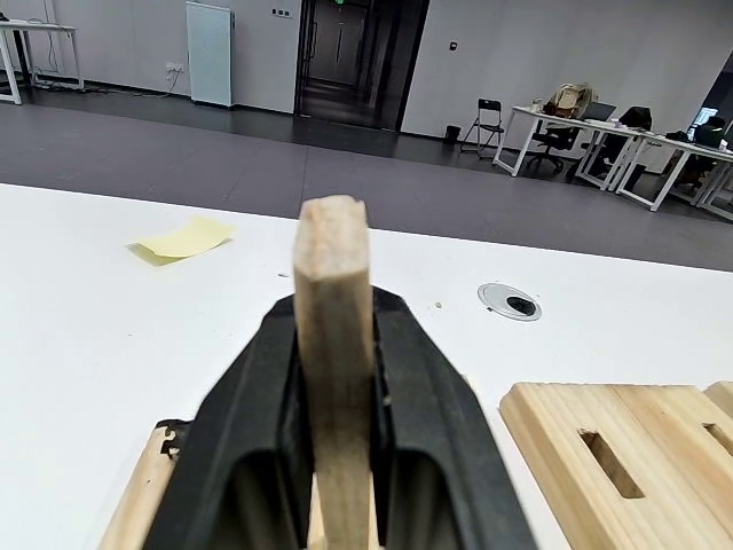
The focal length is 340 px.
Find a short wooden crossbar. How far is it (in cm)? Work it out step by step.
Pixel: (332, 344)
Opposite edges: (303, 374), (373, 371)
Apparent span = sqrt((373 - 303)**2 + (374 - 371)**2) = 70 px
True span ~ 1.3 cm
Distance from the camera = focal length * true span / apparent span = 340 * 1.3 / 70 = 6.3 cm
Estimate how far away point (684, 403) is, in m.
0.202
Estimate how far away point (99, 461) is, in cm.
16.7
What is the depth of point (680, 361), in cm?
30.7
